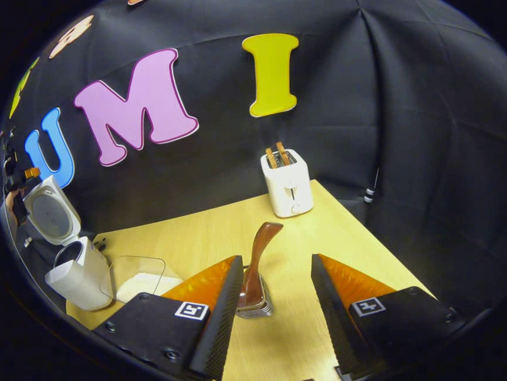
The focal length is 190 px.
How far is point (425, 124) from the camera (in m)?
0.390
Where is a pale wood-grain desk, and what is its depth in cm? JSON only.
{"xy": [220, 237], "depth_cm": 51.8}
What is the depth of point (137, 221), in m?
0.621
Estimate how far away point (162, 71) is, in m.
0.357
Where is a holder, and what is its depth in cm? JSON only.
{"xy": [254, 305], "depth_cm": 22.8}
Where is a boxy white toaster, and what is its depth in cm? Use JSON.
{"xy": [289, 184], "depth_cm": 48.0}
